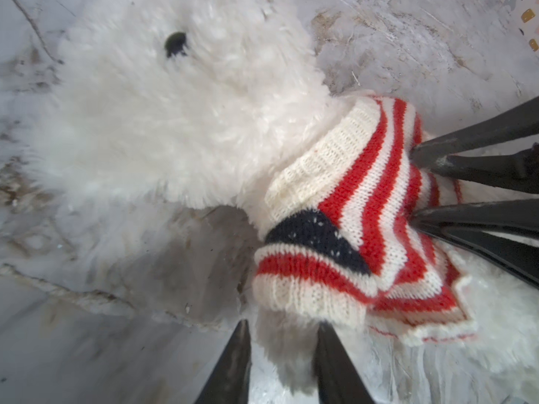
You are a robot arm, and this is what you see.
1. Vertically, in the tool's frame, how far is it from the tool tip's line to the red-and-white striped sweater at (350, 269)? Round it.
0.02 meters up
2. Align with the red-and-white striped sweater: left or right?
right
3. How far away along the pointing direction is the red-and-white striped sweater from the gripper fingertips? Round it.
0.01 meters
